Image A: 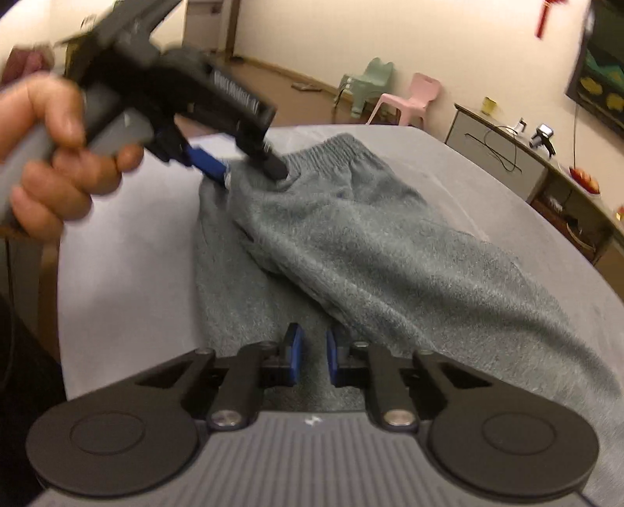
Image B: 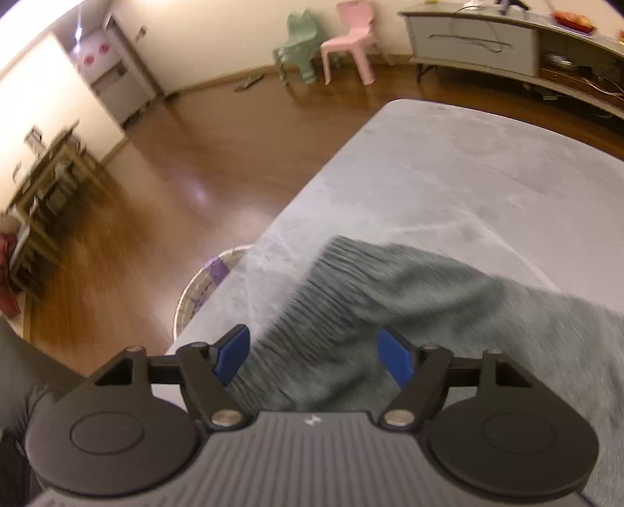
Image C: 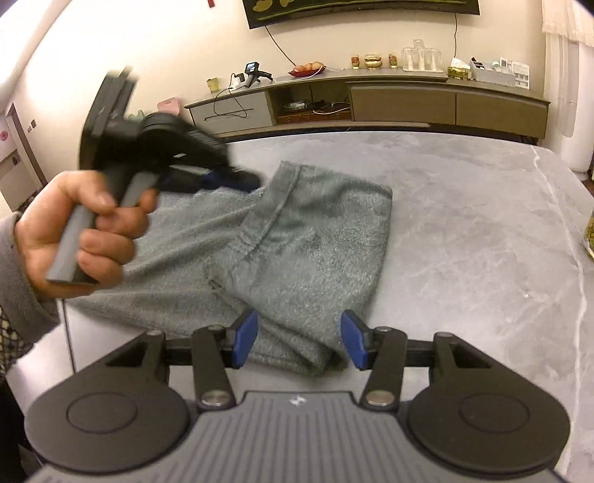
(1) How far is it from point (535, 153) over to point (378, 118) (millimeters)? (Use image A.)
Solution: It comes to 1295 mm.
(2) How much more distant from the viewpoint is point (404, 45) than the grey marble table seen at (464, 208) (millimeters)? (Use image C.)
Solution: Point (404, 45) is 998 mm farther back.
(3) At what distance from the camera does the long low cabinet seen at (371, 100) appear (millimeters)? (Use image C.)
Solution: It's about 1339 mm away.
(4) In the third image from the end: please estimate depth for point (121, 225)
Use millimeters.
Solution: Maybe 215 mm.
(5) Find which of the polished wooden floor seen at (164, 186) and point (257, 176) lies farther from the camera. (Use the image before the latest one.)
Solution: That's the polished wooden floor seen at (164, 186).
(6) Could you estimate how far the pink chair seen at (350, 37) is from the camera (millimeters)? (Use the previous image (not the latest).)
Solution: 1372 mm.
